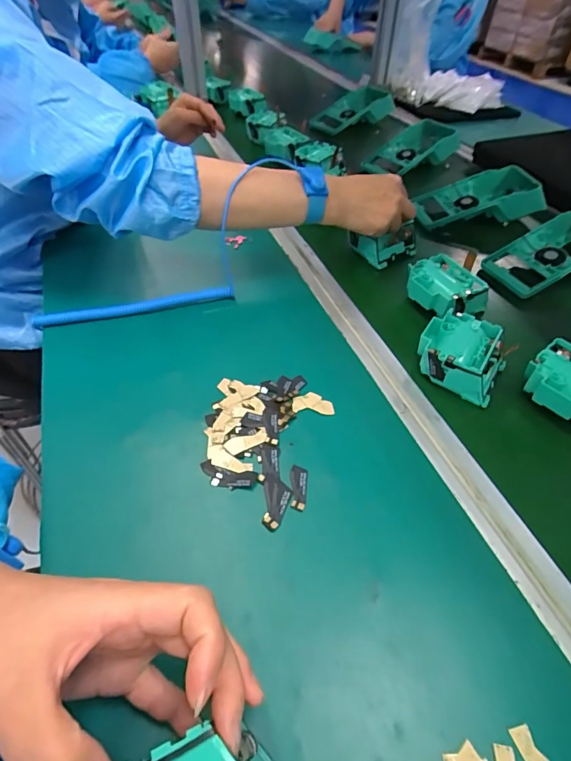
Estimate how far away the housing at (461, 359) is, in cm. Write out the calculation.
Edges: (420, 335), (503, 370)
Physical span ≈ 8.7 cm
Span in the image = √((503 - 420)² + (370 - 335)²) = 90 px
Focal length ≈ 420 px
Depth = focal length × physical span / span in the image = 420 × 8.7 / 90 = 40.6 cm
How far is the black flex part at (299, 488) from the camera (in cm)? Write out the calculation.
Edges: (298, 466), (298, 511)
Physical span ≈ 3.5 cm
Span in the image = 511 - 466 = 45 px
Depth = focal length × physical span / span in the image = 420 × 3.5 / 45 = 32.7 cm
